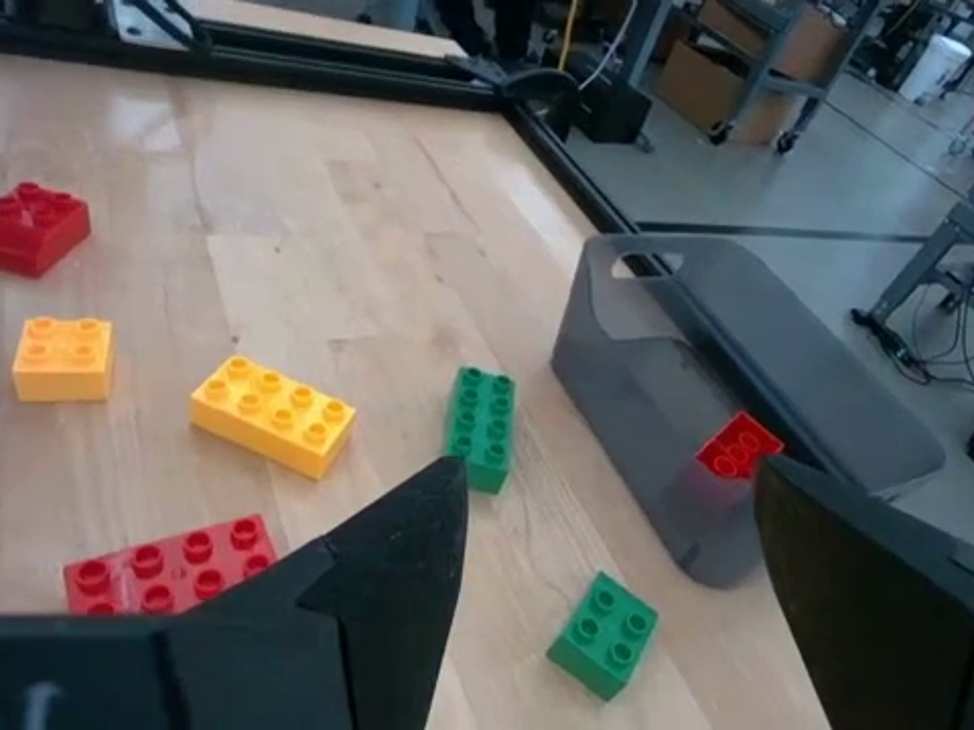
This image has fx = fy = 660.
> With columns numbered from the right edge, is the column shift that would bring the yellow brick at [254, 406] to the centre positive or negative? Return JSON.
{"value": "negative"}
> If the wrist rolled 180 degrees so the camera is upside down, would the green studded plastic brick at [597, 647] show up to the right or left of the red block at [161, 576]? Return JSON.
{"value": "left"}
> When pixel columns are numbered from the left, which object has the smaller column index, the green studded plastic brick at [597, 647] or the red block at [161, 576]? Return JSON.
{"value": "the red block"}
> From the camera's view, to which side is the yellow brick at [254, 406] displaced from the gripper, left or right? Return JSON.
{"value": "left"}
